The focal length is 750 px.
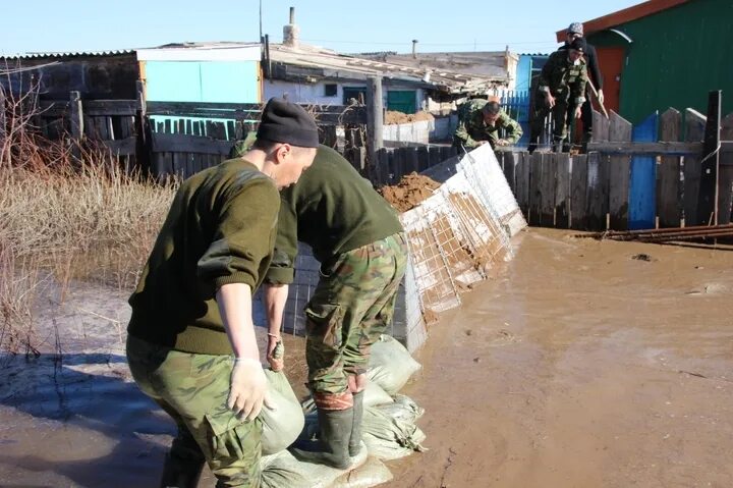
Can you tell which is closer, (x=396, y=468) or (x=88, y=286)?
(x=396, y=468)

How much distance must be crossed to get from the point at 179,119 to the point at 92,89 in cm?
463

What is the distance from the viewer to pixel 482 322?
5.36 meters

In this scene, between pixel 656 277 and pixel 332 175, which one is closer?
pixel 332 175

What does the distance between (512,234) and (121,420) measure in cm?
468

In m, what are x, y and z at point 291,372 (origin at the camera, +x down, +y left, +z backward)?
(0.79, 0.46, -4.59)

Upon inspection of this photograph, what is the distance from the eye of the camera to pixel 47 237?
7082 mm

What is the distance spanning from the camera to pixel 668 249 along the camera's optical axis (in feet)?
23.0

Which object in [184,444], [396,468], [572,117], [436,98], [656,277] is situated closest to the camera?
[184,444]

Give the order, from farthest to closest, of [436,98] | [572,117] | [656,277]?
[436,98], [572,117], [656,277]

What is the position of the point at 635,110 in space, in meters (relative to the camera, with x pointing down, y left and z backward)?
(-2.40, -4.85, -13.45)

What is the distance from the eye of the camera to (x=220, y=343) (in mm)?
2424

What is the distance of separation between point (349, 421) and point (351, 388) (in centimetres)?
15

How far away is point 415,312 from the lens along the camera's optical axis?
16.2ft

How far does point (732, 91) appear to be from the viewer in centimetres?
1167

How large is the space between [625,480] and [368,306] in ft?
4.48

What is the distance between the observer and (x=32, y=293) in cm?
522

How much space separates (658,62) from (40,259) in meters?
10.6

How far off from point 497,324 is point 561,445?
5.83ft

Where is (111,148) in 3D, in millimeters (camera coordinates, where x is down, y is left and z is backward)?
(-1244, 3316, -9719)

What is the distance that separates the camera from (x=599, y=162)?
25.2 feet

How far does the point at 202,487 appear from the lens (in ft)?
10.9

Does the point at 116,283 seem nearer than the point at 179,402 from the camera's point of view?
No
